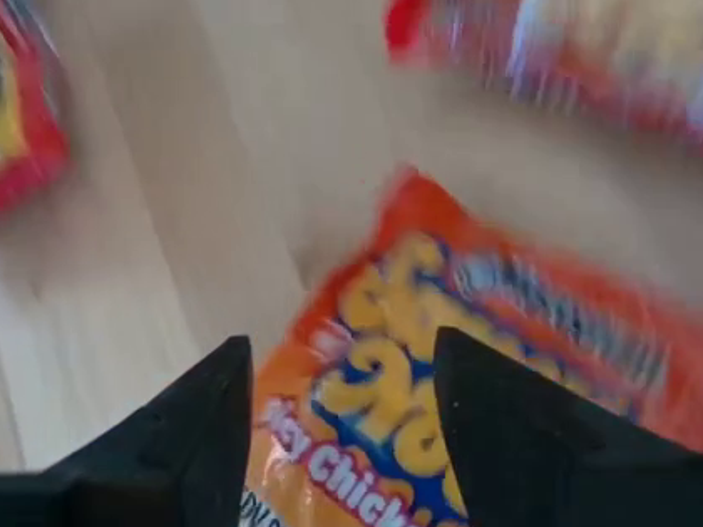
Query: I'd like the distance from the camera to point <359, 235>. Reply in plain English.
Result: It's 169 millimeters away.
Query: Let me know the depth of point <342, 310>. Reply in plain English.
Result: I'd say 144 millimeters.
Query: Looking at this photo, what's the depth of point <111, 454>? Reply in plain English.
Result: The camera is 57 millimeters from point <111, 454>.
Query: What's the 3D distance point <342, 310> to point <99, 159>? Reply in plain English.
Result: The distance is about 124 millimeters.
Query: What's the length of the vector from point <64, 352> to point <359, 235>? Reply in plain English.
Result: Straight line: 125 millimeters.
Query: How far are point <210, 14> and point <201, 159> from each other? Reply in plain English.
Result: I get 54 millimeters.
